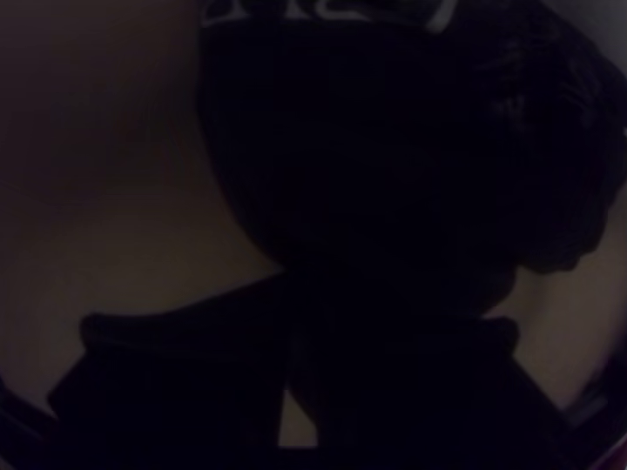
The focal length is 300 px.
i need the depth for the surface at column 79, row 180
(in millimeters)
Its depth is about 108mm.

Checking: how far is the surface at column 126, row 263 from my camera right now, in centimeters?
Its depth is about 11.2cm.

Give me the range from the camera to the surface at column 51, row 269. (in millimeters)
It's 103mm away.

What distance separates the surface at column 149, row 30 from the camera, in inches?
The camera is 4.6in from the surface at column 149, row 30.

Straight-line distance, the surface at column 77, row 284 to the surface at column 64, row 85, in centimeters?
Roughly 10.8cm.

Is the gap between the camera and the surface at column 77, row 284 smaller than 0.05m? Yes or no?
no

